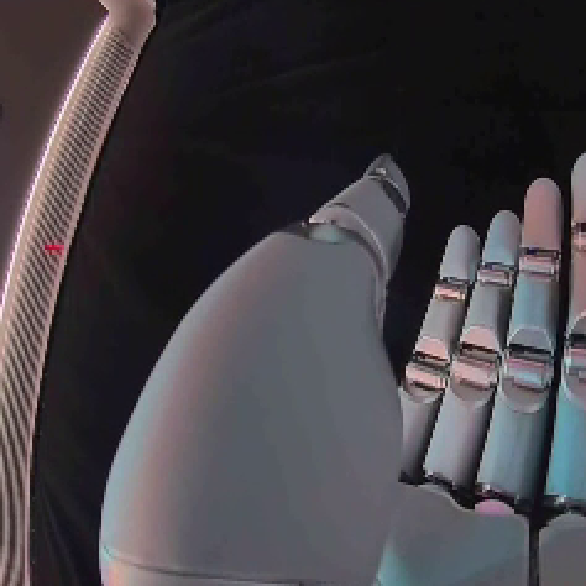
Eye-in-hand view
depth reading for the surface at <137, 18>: 139.5 cm.
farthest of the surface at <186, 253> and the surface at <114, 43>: The surface at <114, 43>.
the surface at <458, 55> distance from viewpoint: 63.3 cm.
